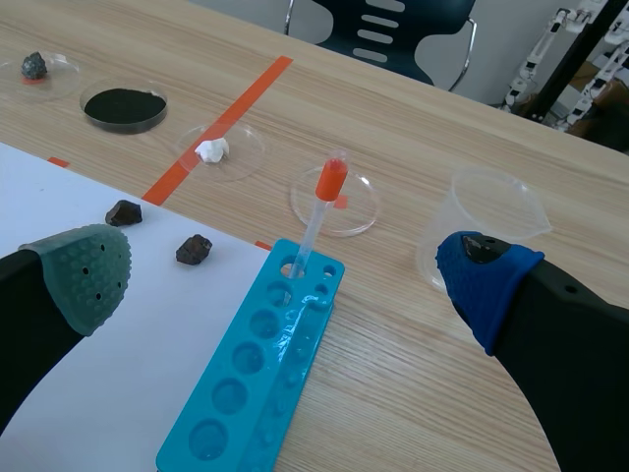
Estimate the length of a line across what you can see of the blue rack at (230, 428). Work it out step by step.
Real span ≈ 5.3 cm
Opposite edges: (217, 349), (299, 394)
Apparent span = √((299 - 217)² + (394 - 349)²) = 94 px
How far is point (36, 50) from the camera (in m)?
0.465
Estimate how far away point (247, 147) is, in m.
0.425
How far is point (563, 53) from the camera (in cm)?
155.3
